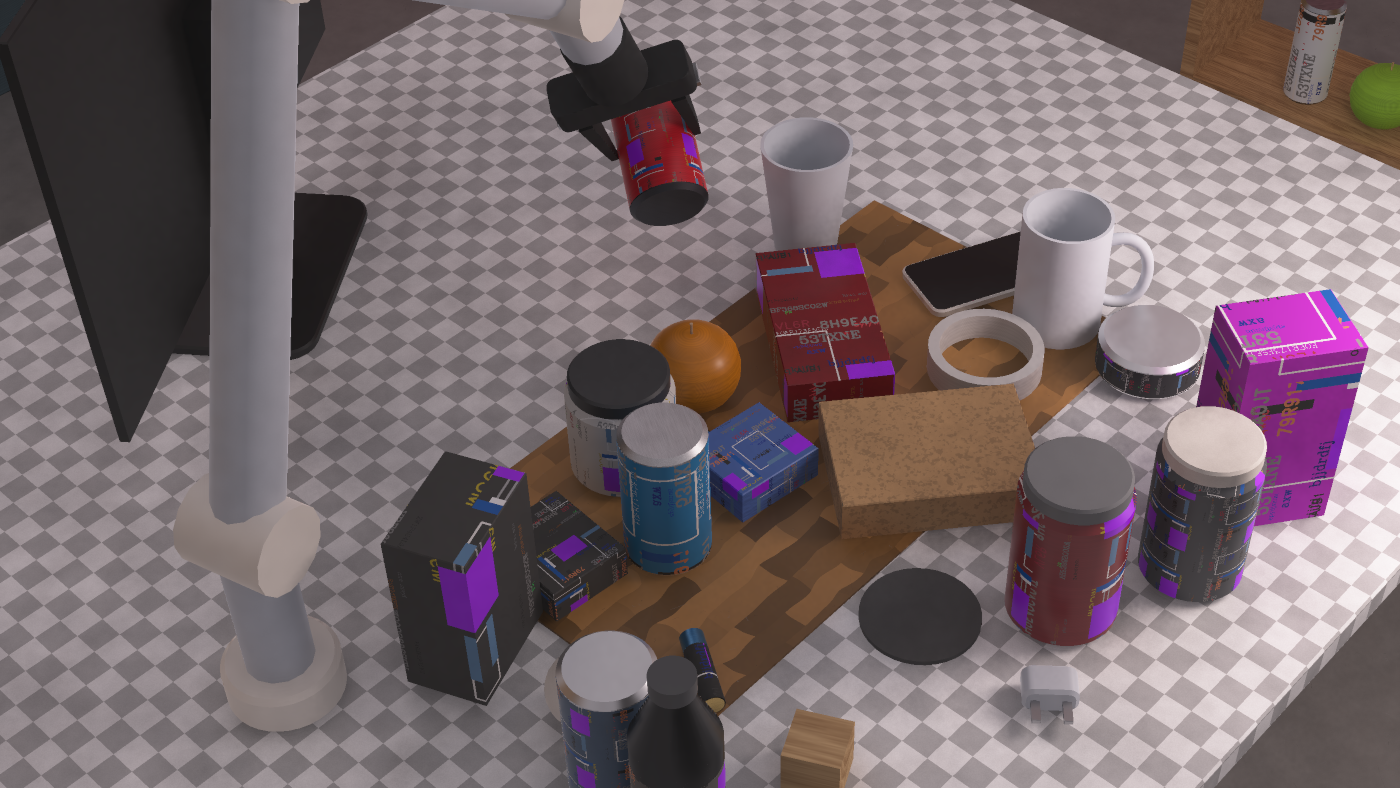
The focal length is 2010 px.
depth of the box at x=821, y=328
Measure in cm. Leave out the unit.

163

Estimate the camera's range to the can at x=601, y=705. Measure in cm. Leave out the unit.

126

How much farther into the scene does the cup at x=806, y=193 lie than the spot at pixel x=289, y=255? Measure in cm. Leave out the unit.

47

Check: the spot at pixel x=758, y=553 nearer than 100 centimetres to camera? Answer yes or no.

No

Relative to the camera, is the spot at pixel x=1043, y=483 nearer than the spot at pixel x=1299, y=783? Answer yes or no.

Yes

